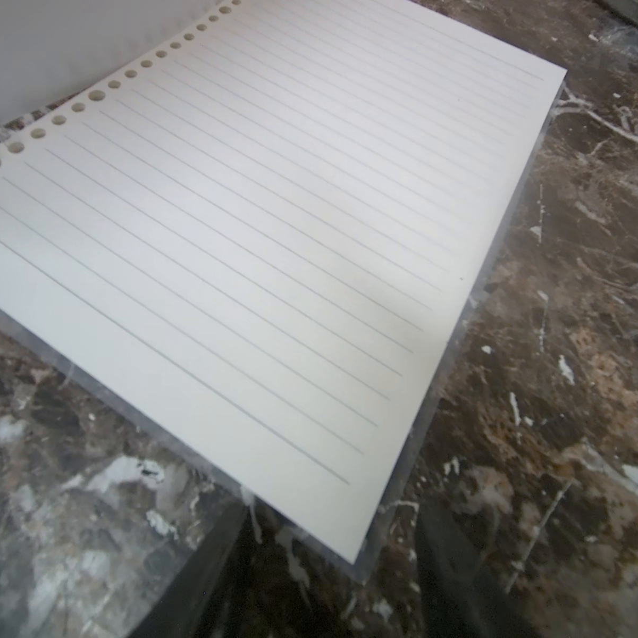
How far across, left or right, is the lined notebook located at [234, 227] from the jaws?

Left by 4 centimetres

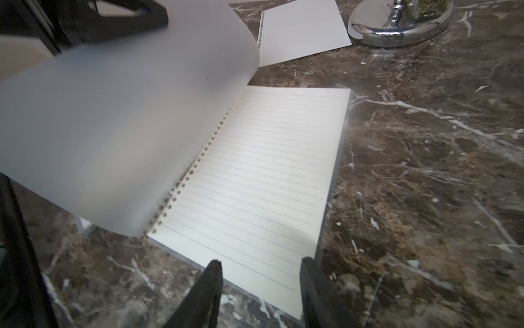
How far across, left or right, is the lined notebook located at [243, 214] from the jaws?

Left by 2 centimetres

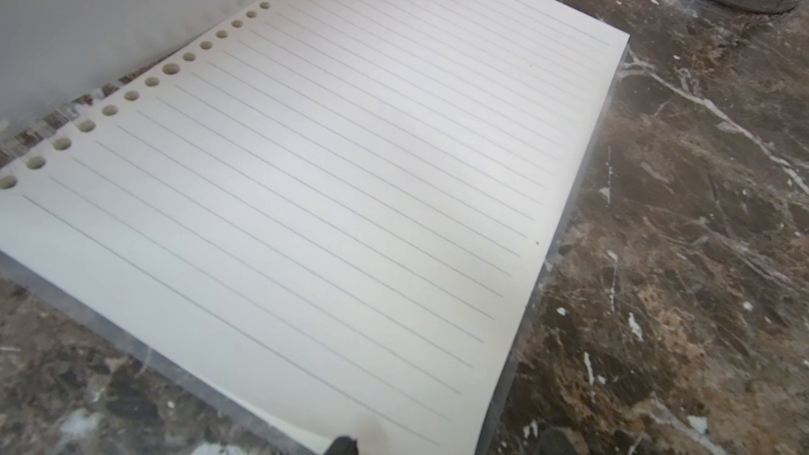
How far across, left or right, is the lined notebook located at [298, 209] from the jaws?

Left by 6 centimetres

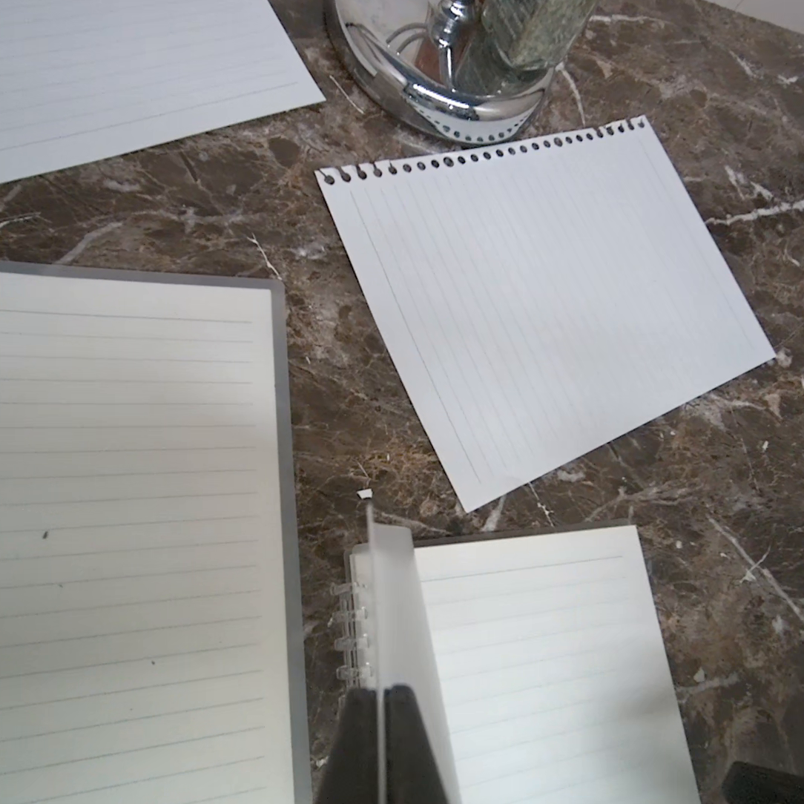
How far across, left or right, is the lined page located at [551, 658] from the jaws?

Right by 8 centimetres

